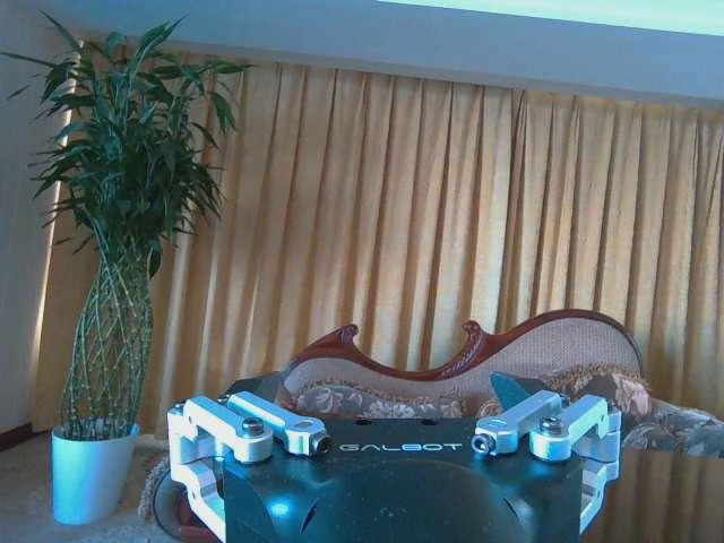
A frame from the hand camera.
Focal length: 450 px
**Which of the spot at pixel x=551, y=24 and the spot at pixel x=178, y=386 is at the greater distance from the camera?
[A] the spot at pixel x=551, y=24
[B] the spot at pixel x=178, y=386**
[B] the spot at pixel x=178, y=386

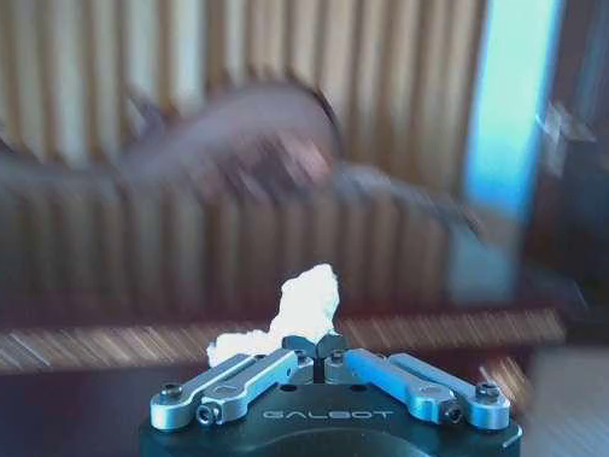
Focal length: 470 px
**Which of the spot at pixel x=548, y=145 and the spot at pixel x=425, y=127 is at the greater distance from the camera?
[A] the spot at pixel x=425, y=127
[B] the spot at pixel x=548, y=145**
[A] the spot at pixel x=425, y=127

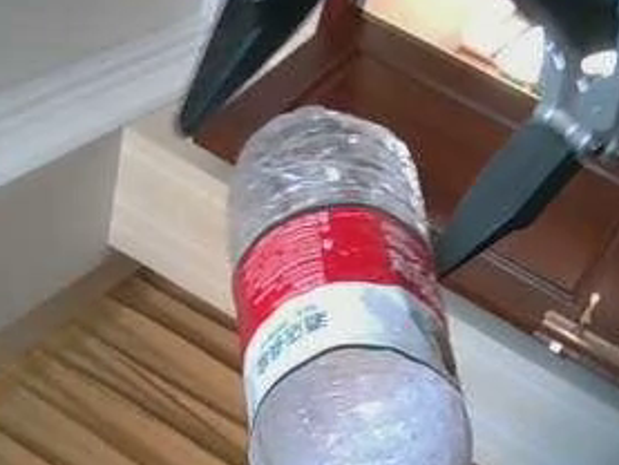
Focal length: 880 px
**Which of the spot at pixel x=591, y=5 and the spot at pixel x=418, y=57 is at the greater distance from the camera?
[A] the spot at pixel x=418, y=57
[B] the spot at pixel x=591, y=5**
[A] the spot at pixel x=418, y=57

